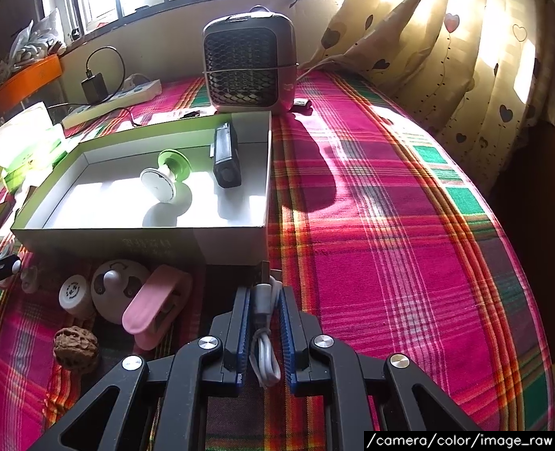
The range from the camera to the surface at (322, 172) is 212 mm.
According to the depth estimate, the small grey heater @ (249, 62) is 237 mm from the camera.
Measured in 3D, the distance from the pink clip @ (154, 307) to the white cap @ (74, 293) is 67 mm.
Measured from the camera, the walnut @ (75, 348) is 87 mm away.
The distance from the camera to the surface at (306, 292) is 139 mm.
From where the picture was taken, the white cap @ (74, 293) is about 114 mm away.
